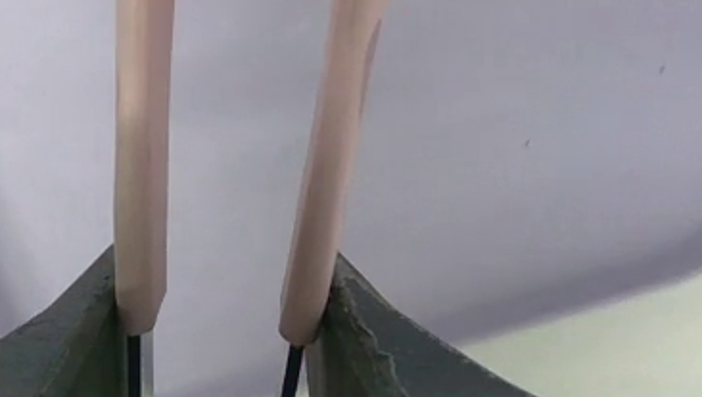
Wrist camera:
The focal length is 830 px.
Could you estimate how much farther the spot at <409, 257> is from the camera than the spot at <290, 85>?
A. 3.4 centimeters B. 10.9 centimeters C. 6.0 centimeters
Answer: A
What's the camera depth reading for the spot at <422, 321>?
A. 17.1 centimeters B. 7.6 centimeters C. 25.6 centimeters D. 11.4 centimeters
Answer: C
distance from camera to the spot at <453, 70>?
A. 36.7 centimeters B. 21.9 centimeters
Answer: B
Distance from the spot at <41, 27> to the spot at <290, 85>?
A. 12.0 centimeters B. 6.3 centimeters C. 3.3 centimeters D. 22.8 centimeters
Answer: B
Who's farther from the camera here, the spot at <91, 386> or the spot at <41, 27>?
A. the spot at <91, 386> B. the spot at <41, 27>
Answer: B
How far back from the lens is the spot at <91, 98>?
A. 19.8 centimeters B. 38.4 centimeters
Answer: A
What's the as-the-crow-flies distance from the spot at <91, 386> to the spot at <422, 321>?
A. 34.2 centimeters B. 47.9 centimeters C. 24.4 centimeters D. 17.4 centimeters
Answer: D
